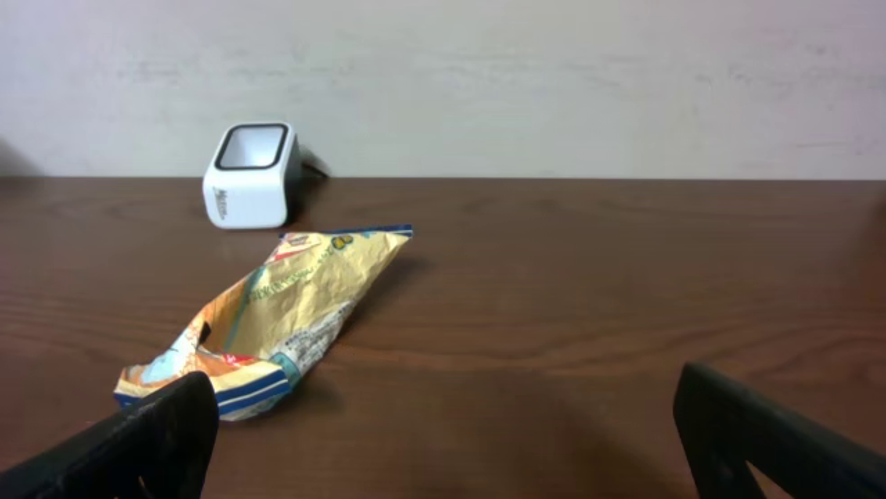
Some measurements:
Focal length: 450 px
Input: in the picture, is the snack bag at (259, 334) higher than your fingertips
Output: Yes.
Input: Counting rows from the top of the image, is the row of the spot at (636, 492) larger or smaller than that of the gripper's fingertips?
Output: The row number is larger for the spot at (636, 492).
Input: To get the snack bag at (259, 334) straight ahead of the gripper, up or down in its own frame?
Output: It's down.
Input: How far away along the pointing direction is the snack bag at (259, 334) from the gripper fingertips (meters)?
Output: 0.191 meters or so.
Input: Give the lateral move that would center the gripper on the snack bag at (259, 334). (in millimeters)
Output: From here, 128 millimeters to the left.
